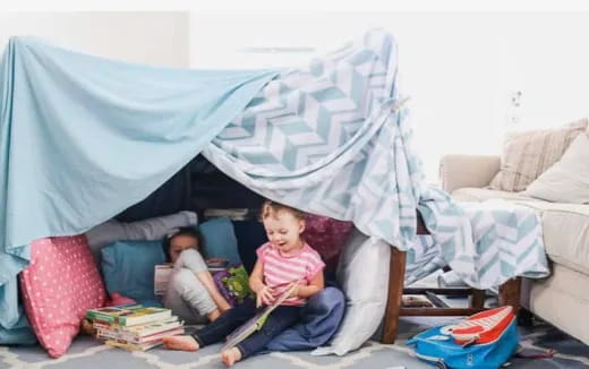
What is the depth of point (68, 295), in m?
1.890
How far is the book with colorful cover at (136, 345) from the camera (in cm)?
190.1
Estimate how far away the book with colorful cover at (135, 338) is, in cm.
192.9
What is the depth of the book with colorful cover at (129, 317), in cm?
197.9
